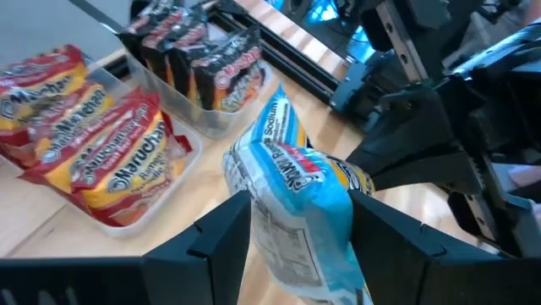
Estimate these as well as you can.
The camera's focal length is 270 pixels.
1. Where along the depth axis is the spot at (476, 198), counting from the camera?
around 17.3 cm
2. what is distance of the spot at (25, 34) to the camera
around 126.9 cm
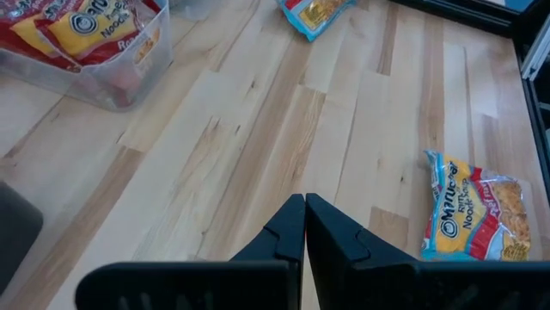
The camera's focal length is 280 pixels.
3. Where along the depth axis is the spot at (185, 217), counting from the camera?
around 28.8 cm
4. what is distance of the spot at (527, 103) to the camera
around 45.9 cm
